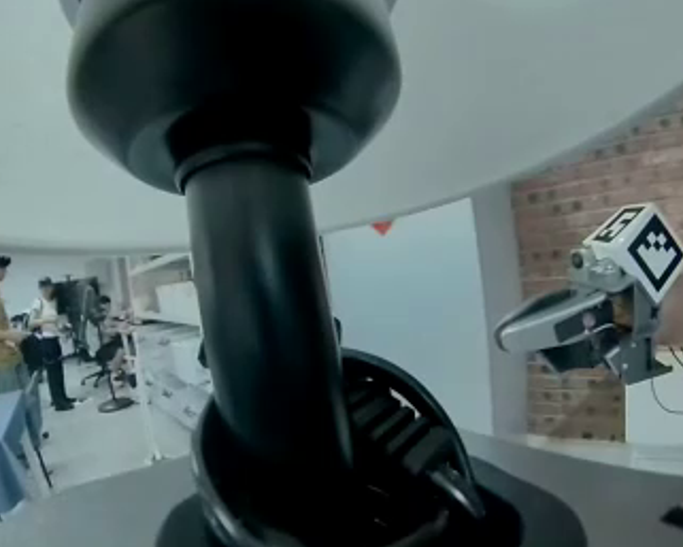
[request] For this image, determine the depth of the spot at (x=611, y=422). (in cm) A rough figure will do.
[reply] 101 cm.
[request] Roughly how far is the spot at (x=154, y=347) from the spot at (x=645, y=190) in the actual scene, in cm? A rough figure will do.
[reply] 297 cm.
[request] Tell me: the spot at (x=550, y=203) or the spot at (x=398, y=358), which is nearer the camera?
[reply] The spot at (x=398, y=358).
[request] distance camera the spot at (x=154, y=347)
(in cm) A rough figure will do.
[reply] 223 cm.
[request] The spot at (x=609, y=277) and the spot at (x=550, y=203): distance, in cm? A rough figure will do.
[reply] 107 cm.
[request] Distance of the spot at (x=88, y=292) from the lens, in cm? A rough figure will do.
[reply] 288 cm.
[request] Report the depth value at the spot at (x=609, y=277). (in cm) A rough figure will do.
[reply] 25 cm.
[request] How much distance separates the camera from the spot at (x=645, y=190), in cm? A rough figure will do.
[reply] 86 cm.
